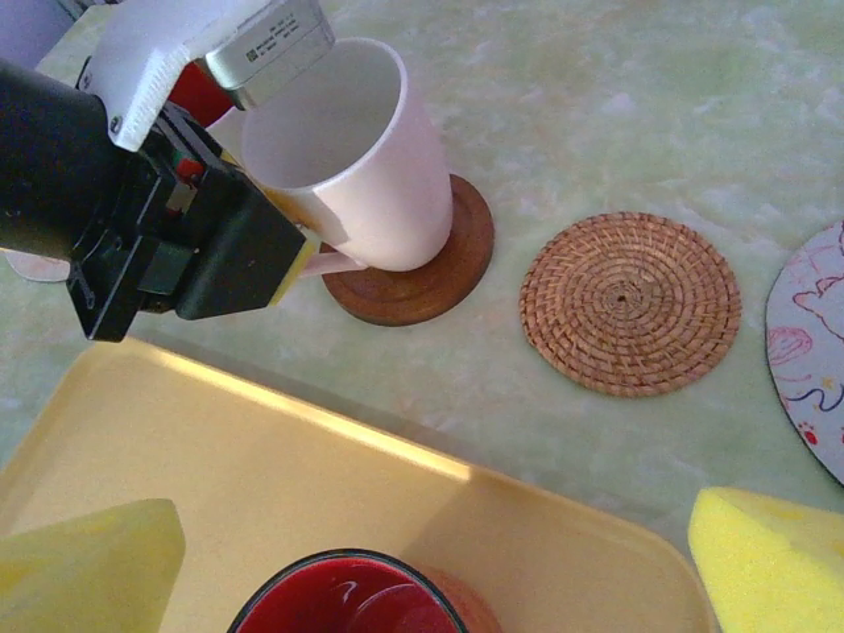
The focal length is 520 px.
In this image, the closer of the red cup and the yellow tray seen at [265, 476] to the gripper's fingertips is the red cup.
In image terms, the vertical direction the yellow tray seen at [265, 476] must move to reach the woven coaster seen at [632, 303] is up.
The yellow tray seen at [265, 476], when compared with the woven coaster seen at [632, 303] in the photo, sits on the left.
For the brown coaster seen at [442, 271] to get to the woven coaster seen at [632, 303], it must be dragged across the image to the right.
